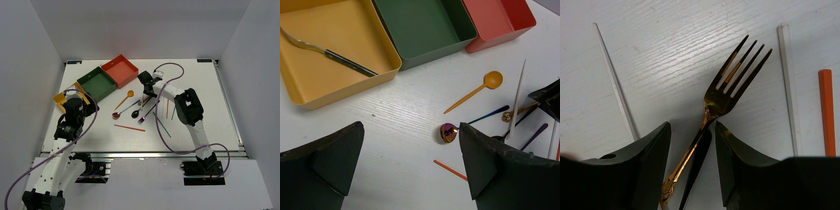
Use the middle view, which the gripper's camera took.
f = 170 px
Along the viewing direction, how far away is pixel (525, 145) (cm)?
41.3
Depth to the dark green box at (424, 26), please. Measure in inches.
15.6
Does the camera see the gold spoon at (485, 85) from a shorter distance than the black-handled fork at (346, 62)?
No
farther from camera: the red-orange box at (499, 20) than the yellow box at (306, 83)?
Yes
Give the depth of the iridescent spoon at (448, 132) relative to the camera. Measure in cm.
33.9
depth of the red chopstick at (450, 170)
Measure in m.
0.351
